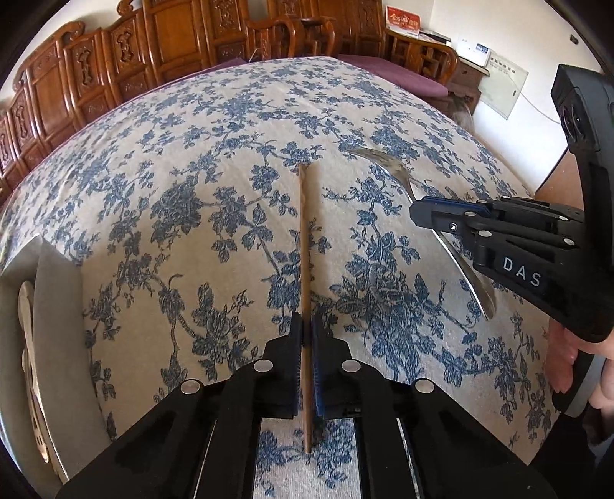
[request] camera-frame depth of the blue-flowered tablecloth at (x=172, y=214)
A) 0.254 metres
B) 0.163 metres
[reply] B)
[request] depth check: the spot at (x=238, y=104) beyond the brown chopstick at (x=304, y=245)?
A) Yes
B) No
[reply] A)
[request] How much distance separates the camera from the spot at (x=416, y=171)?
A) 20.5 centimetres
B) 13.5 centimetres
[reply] A)
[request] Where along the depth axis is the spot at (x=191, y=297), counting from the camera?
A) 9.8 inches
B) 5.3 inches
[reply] B)
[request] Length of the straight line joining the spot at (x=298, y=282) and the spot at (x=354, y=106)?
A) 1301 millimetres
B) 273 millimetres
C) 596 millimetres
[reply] B)
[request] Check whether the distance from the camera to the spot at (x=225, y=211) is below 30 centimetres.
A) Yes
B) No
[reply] A)
